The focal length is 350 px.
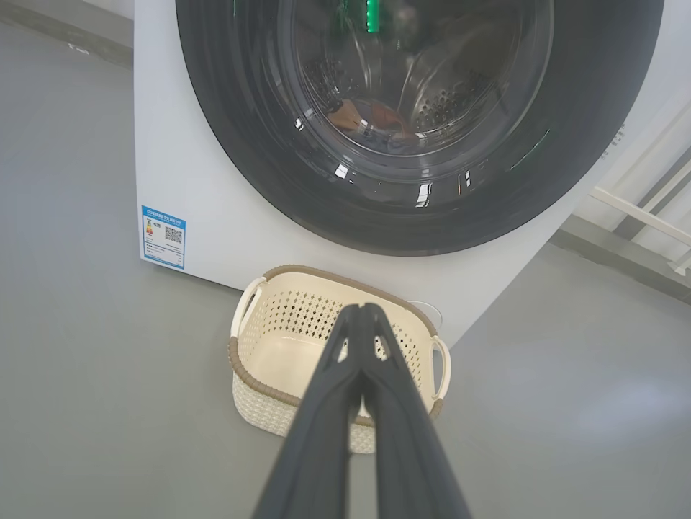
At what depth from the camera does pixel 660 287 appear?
4.336 feet

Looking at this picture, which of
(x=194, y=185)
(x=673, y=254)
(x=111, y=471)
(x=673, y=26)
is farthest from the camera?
(x=673, y=254)

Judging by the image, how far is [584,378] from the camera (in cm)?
77.4

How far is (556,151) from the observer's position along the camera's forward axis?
37.3cm

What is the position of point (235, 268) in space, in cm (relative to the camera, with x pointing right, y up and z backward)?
(-17.6, -1.6, -58.6)

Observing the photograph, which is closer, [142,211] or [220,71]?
[220,71]

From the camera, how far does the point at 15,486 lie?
0.360 metres

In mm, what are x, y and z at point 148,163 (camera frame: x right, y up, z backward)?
(-261, 127, -481)

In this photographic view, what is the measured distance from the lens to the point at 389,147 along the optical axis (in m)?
0.454

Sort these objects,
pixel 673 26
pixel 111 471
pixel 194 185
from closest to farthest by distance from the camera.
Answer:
1. pixel 673 26
2. pixel 111 471
3. pixel 194 185

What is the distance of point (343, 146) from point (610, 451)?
75.1 centimetres

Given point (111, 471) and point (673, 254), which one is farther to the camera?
point (673, 254)

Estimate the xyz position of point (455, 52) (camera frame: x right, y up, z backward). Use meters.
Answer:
(0.126, 0.235, -0.382)

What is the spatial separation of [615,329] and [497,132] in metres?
0.935

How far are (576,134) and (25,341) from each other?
2.337 ft

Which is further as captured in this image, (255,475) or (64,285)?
(64,285)

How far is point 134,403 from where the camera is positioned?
45.3 centimetres

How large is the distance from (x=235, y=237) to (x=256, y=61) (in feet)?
0.838

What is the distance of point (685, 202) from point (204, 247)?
1735 mm

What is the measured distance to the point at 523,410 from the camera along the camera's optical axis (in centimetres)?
63.9

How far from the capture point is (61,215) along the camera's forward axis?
62.9 centimetres

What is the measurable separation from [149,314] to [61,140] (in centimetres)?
48.1

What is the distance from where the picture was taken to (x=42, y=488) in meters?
0.366
